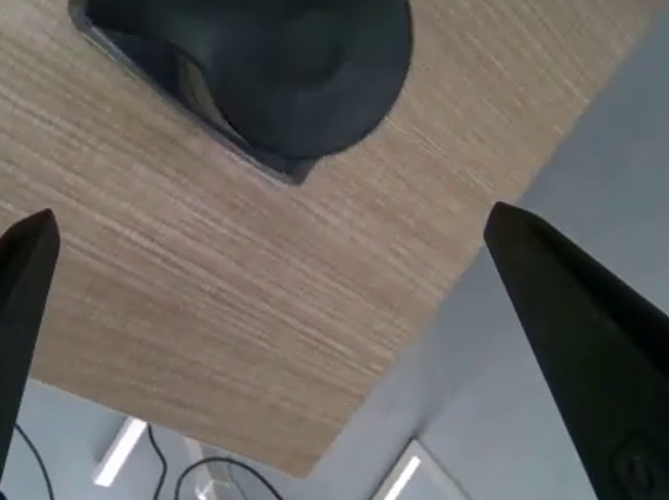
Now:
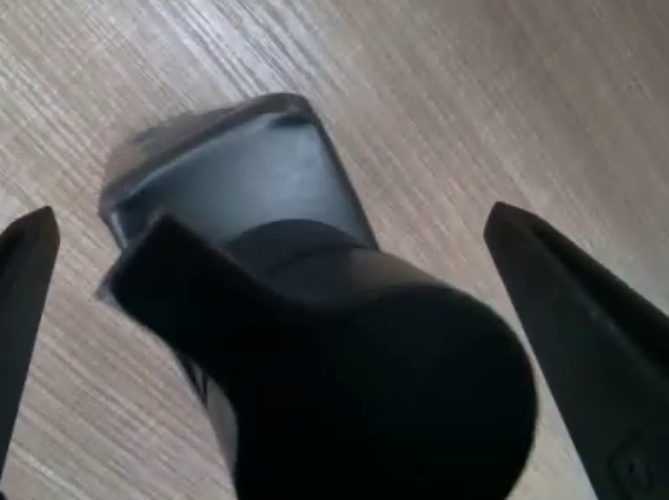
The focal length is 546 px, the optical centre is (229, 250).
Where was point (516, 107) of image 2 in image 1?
out of view
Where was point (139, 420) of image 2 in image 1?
[77, 135]
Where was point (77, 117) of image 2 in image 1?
out of view
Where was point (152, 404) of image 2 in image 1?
[85, 116]
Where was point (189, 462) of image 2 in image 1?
[137, 172]
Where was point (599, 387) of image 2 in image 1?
on the gripper
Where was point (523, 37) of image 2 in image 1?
out of view
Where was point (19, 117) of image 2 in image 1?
out of view
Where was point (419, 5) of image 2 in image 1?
out of view
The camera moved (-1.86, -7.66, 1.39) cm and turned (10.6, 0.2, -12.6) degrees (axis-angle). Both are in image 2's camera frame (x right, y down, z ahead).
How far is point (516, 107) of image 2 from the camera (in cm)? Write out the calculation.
In image 1: out of view, so can't triangulate
Depth ~ 18.9 cm
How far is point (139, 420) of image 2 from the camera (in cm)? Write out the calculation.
In image 1: (77, 135)
Lens distortion: small
With the camera's turn undone = (77, 135) rotated by (-10.6, -0.2, 12.6) degrees = (96, 207)
Disparity in y = 207 - 420 = -213 px
Pixels from centre = 207 - 250 = -43 px
Depth = (focal length * move down - pixels from centre * move ahead) / disparity = (546 * (-7.66) - (-43) * 1.39) / (-213) = (-4182.36 - (-59.77)) / (-213) = -4122.59 / (-213) = 19.4 cm
